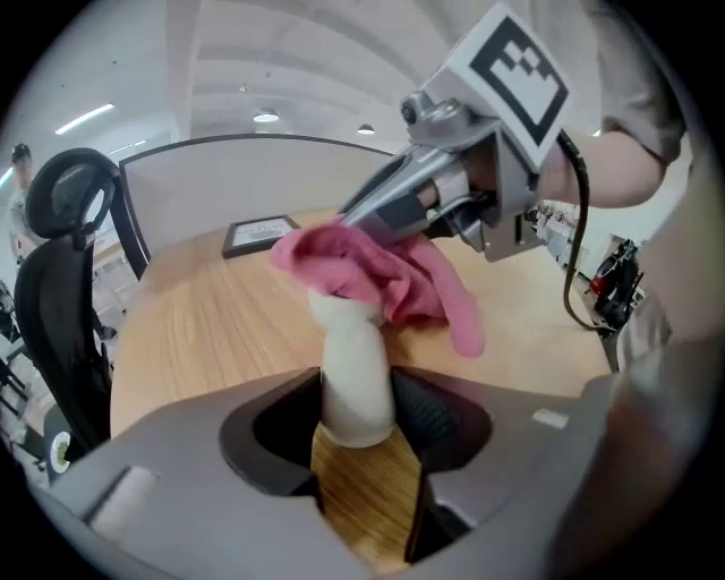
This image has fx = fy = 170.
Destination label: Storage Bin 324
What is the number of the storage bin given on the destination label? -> The destination label gives storage bin number 324.
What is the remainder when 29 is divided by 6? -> The remainder is 5.
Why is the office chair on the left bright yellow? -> It is black, not yellow.
Which one is closer up, the surface at <384, 195> or the surface at <272, 233>? -> The surface at <384, 195>, it seems.
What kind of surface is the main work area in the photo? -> The main work area is a light wood-coloured tabletop.
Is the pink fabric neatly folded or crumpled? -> The pink fabric is crumpled.
